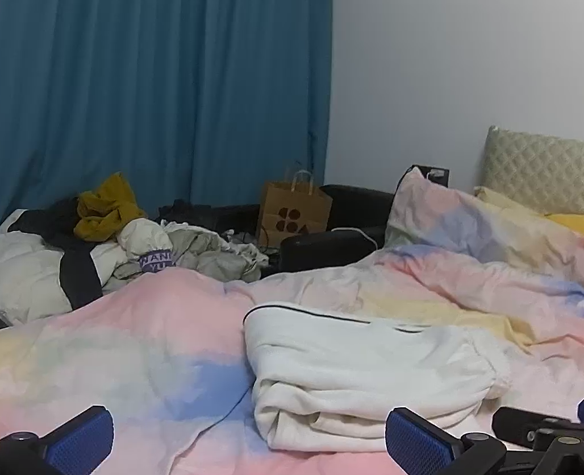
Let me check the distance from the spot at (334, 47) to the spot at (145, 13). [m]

0.99 m.

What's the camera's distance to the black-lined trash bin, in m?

No black-lined trash bin visible.

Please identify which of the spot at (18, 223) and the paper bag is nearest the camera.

The spot at (18, 223).

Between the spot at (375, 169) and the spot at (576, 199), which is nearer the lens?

The spot at (576, 199).

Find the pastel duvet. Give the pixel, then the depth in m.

(76, 369), 0.53 m

